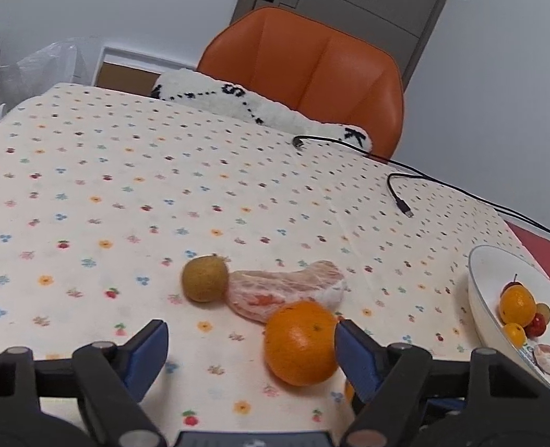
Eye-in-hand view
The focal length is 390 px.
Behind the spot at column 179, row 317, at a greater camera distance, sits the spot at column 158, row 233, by 5.0 cm.
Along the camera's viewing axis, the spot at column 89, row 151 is 29.2 cm out.
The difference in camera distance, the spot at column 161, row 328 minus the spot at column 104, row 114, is -22.8 cm.
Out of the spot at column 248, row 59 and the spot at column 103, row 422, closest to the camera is the spot at column 103, row 422.
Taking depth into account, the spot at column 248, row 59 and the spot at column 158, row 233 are 68.2 cm apart.
